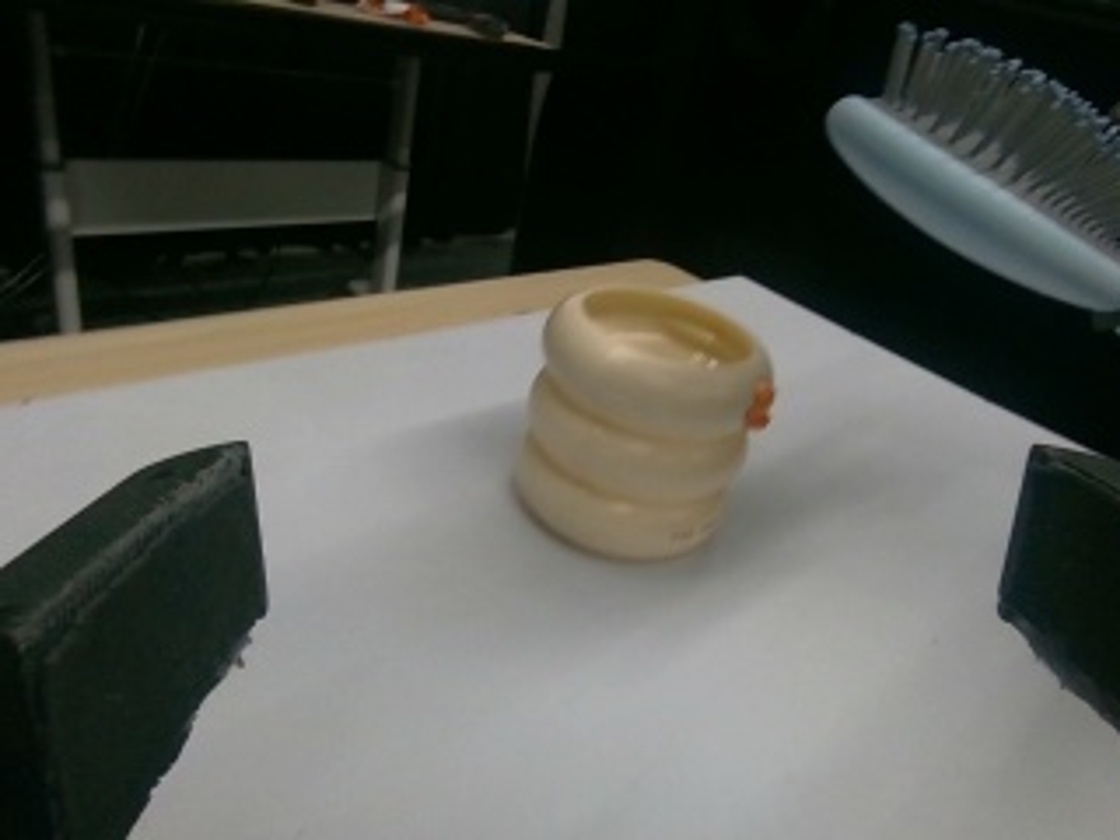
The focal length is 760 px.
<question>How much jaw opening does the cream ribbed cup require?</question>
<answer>0.099 m</answer>
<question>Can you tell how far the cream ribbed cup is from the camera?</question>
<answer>0.306 m</answer>
